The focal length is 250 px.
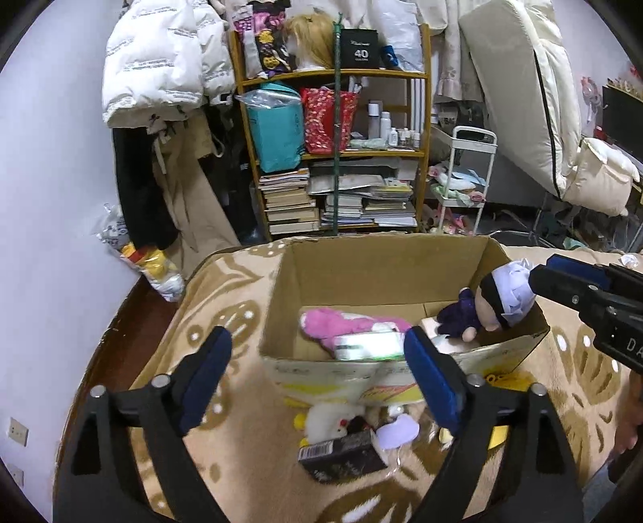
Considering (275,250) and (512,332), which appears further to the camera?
(275,250)

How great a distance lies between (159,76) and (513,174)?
1.68 metres

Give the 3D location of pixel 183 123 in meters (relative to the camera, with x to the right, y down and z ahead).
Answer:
(-0.472, -0.485, 0.678)

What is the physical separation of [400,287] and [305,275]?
0.12 meters

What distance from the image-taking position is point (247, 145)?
0.82m

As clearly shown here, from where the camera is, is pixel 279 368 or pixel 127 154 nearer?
pixel 279 368

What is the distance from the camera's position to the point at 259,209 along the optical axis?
1.00m

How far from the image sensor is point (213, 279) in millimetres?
419

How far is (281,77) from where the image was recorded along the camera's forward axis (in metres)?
0.68

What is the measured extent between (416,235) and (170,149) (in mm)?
807

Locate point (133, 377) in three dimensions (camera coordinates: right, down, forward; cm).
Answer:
(-72.2, 45.3, 69.1)

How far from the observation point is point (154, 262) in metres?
0.81

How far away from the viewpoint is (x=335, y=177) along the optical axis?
2.673 ft

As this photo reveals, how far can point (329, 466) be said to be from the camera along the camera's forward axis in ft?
0.48

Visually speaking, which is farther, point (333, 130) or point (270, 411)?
point (333, 130)

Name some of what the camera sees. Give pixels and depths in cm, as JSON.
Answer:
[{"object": "white plush", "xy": [326, 419], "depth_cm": 18.2}, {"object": "black packet", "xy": [342, 457], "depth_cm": 14.5}, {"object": "white cart", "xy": [462, 181], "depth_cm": 78.2}, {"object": "white-haired doll", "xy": [494, 300], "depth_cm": 16.7}, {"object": "pink plush", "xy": [342, 322], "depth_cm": 24.3}, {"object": "cluttered wooden shelf", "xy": [342, 153], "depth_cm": 85.2}]

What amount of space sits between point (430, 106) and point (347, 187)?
469 mm

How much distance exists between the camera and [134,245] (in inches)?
28.34
